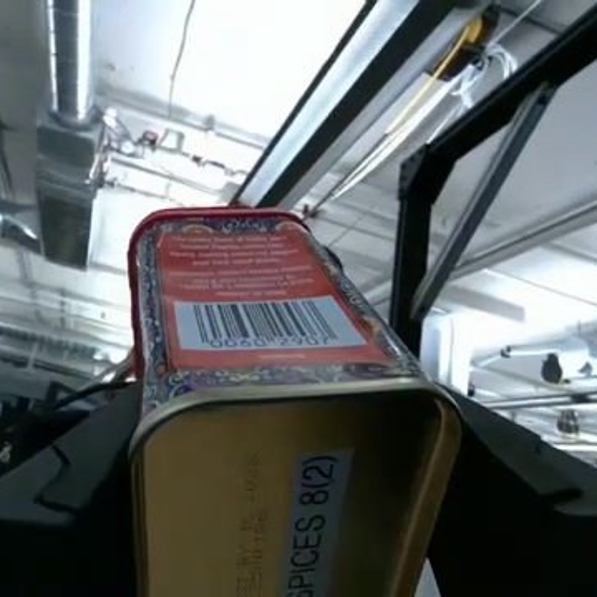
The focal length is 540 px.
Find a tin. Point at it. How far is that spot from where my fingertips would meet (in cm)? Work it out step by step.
Where the fingertips would meet: pixel (276, 397), depth ≈ 11.0 cm
Tin: pixel (294, 445), depth ≈ 7.8 cm
Forward = object depth - fingertip depth = 7.8 - 11.0 = -3.2 cm
Right of the fingertips ≈ 0.0 cm
Down from the fingertips ≈ 0.1 cm
Distance = √(forward² + right² + down²) = √((-3.2)² + 0.0² + 0.1²) = 3.2 cm
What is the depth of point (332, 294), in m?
0.10
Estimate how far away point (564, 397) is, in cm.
415.7
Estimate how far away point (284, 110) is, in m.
2.49
